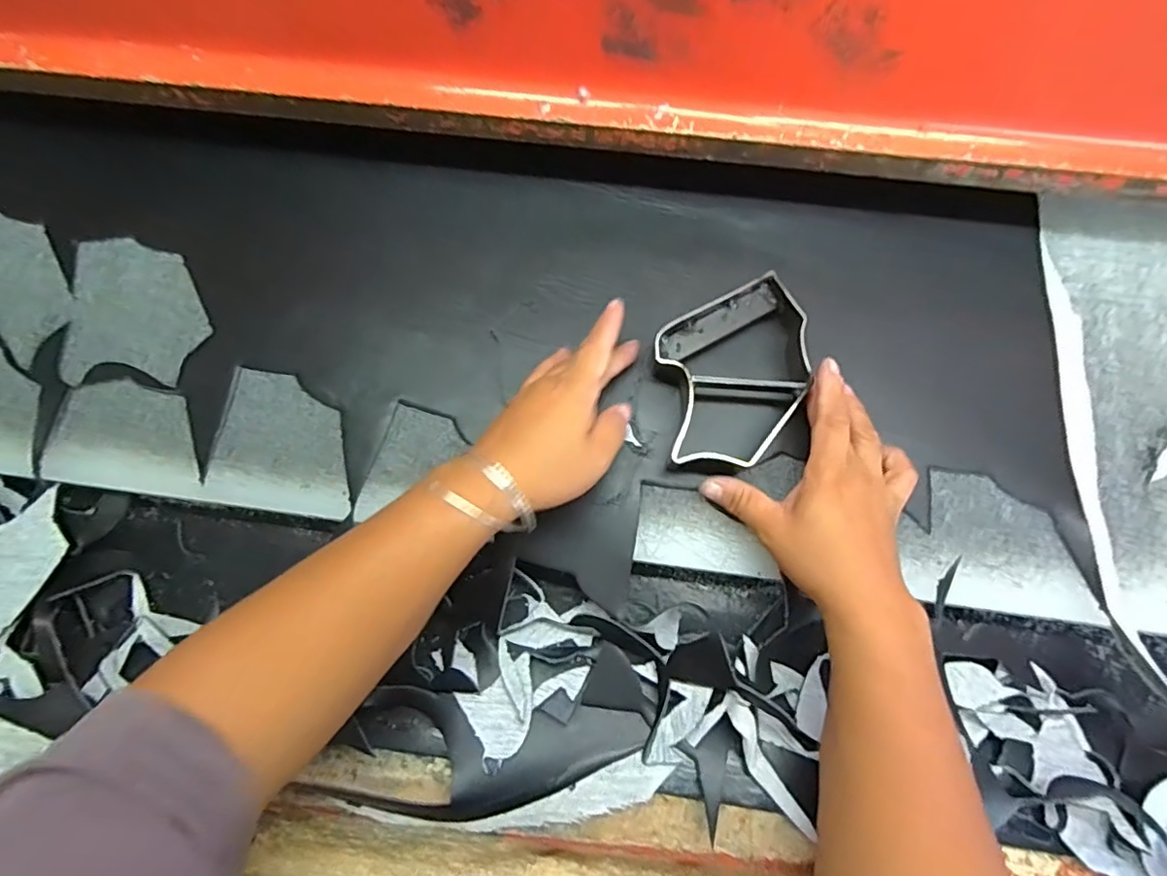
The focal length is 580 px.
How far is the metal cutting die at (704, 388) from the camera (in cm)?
41.8
